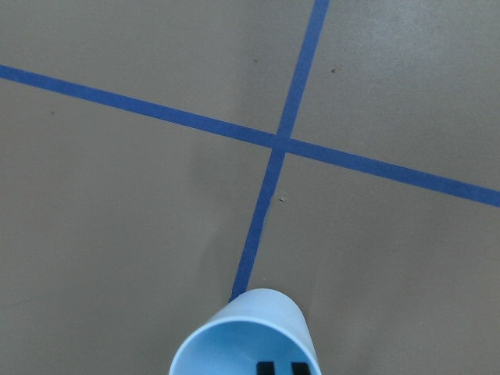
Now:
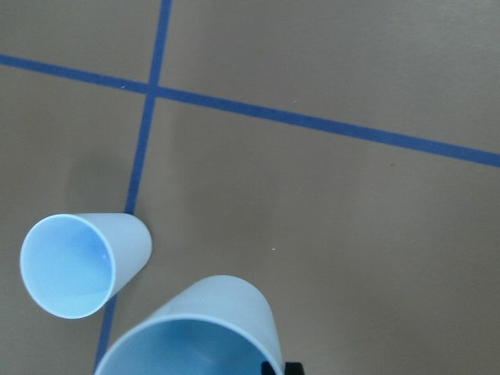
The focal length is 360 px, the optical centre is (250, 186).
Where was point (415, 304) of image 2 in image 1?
[58, 262]
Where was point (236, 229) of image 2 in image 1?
out of view
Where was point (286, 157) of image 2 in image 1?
out of view
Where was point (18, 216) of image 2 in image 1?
out of view
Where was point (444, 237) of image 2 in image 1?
[85, 190]
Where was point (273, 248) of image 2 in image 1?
out of view
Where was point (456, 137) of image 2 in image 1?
[96, 85]
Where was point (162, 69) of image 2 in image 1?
out of view
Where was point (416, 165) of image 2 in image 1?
[60, 114]
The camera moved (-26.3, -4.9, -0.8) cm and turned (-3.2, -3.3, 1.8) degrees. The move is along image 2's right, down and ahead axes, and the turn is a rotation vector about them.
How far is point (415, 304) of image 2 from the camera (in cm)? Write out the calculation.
Same point in image 1: (58, 262)
Lens distortion: small
Without the rotation = (58, 262) rotated by (3.2, 3.3, -1.8) degrees = (88, 245)
Parallax in x = 88 - 415 = -327 px
Pixels from centre = 88 - 250 = -162 px
Depth = (focal length * move right - pixels from centre * move ahead) / parallax = (360 * (-26.3) - (-162) * (-0.8)) / (-327) = (-9468 - 129.6) / (-327) = -9597.6 / (-327) = 29.4 cm
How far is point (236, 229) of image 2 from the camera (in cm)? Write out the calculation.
Same point in image 1: out of view, so can't triangulate
Depth ≈ 31.9 cm
